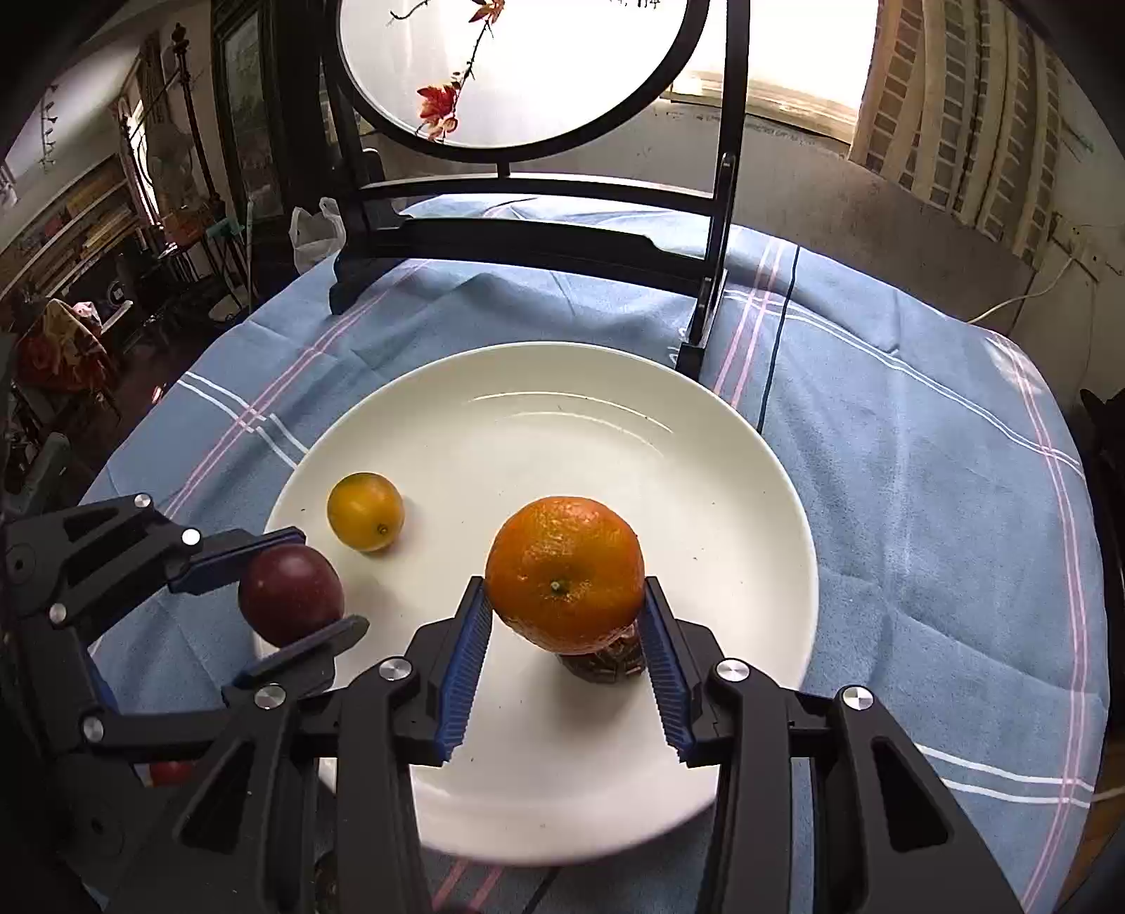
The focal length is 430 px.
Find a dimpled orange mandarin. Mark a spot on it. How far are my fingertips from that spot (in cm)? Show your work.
Where the fingertips would meet: pixel (569, 598), depth ≈ 12.9 cm
Dimpled orange mandarin: pixel (564, 574), depth ≈ 10.1 cm
Forward = object depth - fingertip depth = 10.1 - 12.9 = -2.8 cm
Right of the fingertips ≈ -0.1 cm
Down from the fingertips ≈ -1.4 cm
Total distance = √(forward² + right² + down²) = √((-2.8)² + (-0.1)² + (-1.4)²) = 3.1 cm
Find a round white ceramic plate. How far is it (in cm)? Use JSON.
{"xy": [739, 451], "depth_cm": 20.3}
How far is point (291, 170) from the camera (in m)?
0.902
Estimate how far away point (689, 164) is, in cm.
73.2
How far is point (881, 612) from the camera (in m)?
0.170
